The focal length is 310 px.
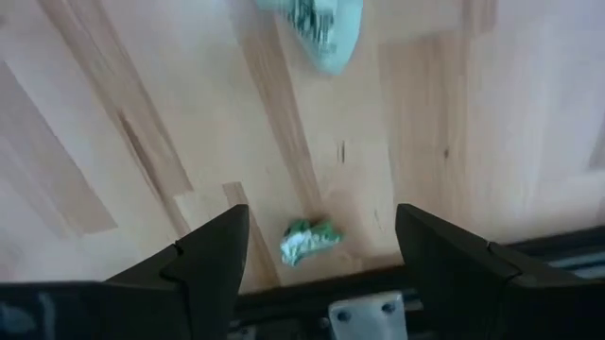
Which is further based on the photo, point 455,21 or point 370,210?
point 370,210

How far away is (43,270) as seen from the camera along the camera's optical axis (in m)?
0.22

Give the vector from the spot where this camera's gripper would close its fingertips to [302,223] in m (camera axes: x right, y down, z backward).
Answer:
(-0.010, 0.018, -0.092)

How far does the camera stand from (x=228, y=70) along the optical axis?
0.16 meters

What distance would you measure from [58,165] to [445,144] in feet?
0.75

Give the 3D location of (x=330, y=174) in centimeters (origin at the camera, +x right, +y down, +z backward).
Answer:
(1.7, 0.4, -18.7)

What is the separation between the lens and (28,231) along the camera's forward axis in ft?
0.67

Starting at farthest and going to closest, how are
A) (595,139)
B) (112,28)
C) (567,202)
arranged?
(567,202), (595,139), (112,28)

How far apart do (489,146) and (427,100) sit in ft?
0.17

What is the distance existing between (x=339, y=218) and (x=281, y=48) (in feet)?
0.37

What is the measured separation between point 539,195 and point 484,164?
0.171 ft

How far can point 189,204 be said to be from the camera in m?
0.20

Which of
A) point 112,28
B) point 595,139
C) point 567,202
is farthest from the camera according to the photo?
point 567,202

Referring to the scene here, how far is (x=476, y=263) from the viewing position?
0.07m

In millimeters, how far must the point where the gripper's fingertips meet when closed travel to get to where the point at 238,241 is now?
35

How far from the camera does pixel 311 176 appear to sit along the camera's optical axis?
0.613 ft

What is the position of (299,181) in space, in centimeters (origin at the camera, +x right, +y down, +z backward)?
(-0.2, 0.8, -18.9)

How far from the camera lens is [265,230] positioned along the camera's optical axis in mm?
208

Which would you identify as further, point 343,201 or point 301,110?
point 343,201

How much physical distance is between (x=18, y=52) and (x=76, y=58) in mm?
27

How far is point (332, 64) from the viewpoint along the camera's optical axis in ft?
0.50

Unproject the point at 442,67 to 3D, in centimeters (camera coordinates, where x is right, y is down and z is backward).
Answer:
(7.4, -5.3, -16.0)

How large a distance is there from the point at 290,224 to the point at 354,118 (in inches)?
3.26

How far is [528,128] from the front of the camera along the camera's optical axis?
178mm

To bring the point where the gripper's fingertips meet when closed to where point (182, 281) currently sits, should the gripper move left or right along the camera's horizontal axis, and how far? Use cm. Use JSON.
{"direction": "left", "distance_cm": 3.3}

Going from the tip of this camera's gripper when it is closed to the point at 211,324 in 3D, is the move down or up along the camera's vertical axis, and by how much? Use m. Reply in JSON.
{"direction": "down", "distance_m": 0.018}

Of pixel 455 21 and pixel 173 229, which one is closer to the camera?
pixel 455 21
